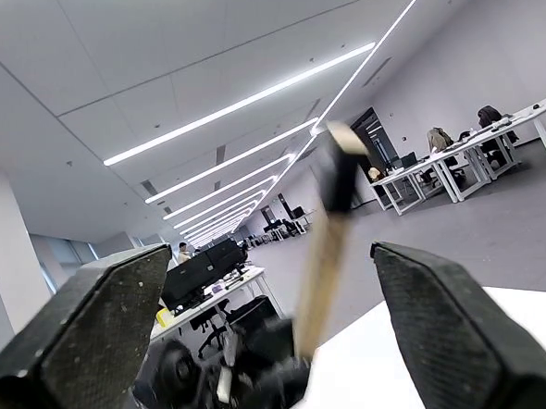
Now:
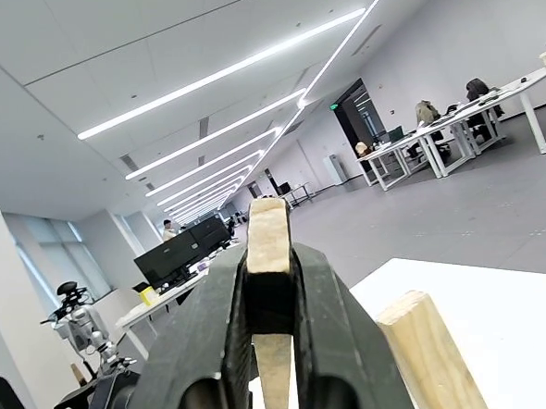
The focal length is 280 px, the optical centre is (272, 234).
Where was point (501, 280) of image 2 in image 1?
[527, 302]
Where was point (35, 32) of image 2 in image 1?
[70, 68]
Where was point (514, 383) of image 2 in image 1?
hidden
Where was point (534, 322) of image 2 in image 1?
out of view
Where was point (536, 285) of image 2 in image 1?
out of view
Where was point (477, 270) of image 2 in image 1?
[502, 292]
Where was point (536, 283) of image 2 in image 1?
out of view
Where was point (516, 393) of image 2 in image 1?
out of view
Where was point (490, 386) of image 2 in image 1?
hidden
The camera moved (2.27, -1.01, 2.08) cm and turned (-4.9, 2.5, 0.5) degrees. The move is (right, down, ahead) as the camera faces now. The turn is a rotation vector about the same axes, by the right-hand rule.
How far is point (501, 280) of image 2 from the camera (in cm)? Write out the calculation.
Match in image 1: (527, 302)
Lens distortion: small
With the camera's turn undone = (527, 302) rotated by (4.9, -2.5, -0.5) degrees = (502, 273)
Disparity in y = 273 - 280 = -7 px, too small to triangulate
Depth by eye ~ 48.9 cm
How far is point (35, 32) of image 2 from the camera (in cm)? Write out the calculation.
Match in image 1: (70, 68)
Lens distortion: small
With the camera's turn undone = (70, 68) rotated by (4.9, -2.5, -0.5) degrees = (36, 29)
Disparity in y = 29 - 32 = -3 px, too small to triangulate
Depth by eye ~ 192.7 cm
